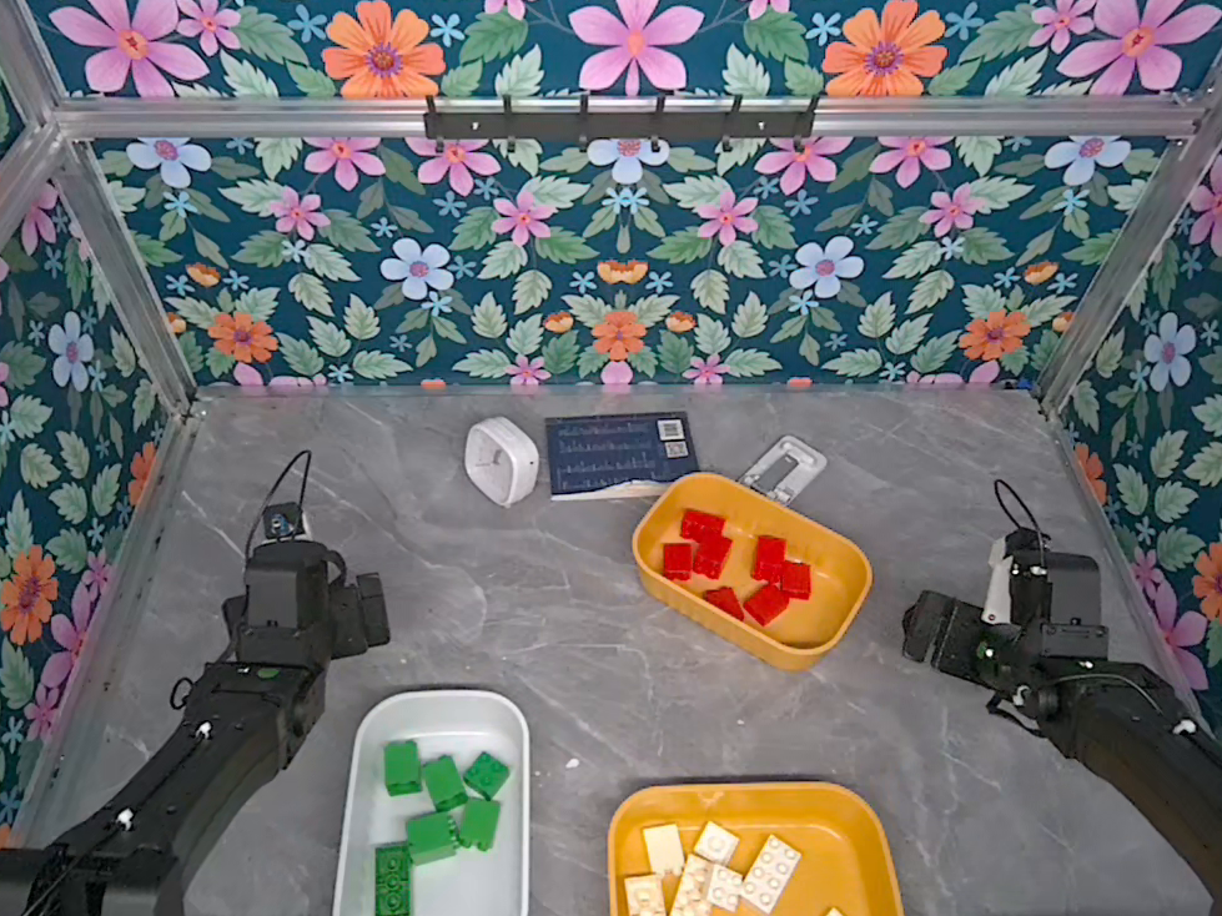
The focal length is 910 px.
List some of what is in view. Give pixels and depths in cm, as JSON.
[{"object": "red lego brick", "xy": [705, 532], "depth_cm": 105.2}, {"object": "red lego brick", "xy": [769, 553], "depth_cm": 103.5}, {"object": "dark blue book", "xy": [588, 457], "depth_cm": 113.9}]
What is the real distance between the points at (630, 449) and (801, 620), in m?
0.30
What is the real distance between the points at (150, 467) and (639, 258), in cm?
69.0
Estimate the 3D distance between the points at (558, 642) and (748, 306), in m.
0.49
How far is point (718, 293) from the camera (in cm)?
114.8
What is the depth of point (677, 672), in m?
0.96
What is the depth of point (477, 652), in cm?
98.7
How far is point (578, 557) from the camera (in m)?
1.06
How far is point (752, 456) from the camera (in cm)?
114.5
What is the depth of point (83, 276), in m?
1.04
